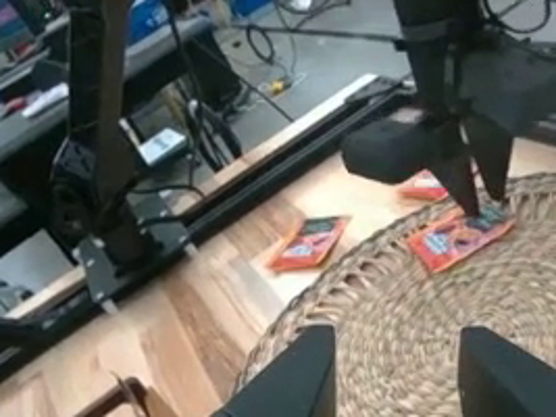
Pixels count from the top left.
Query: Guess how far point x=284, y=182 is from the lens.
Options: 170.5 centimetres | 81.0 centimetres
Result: 81.0 centimetres
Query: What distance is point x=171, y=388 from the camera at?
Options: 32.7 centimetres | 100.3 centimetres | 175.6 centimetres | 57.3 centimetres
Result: 57.3 centimetres
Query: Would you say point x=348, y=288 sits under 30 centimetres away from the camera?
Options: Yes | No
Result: No
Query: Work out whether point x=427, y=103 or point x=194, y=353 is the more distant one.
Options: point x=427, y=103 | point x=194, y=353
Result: point x=194, y=353
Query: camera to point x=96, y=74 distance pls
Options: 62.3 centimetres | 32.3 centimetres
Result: 62.3 centimetres
